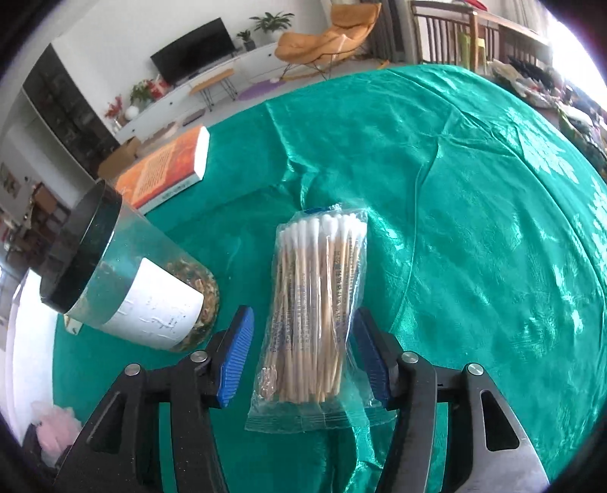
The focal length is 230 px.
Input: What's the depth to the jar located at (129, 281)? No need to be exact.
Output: 96 mm
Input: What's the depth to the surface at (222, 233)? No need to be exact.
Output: 210 mm
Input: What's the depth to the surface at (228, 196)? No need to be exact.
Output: 237 mm
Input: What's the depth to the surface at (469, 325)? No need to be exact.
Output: 113 mm
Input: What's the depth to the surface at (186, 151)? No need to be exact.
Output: 290 mm
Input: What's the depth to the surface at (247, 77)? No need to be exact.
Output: 1941 mm
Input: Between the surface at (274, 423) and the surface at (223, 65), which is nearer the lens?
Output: the surface at (274, 423)
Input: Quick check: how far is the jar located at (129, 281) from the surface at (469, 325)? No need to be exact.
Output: 196 mm
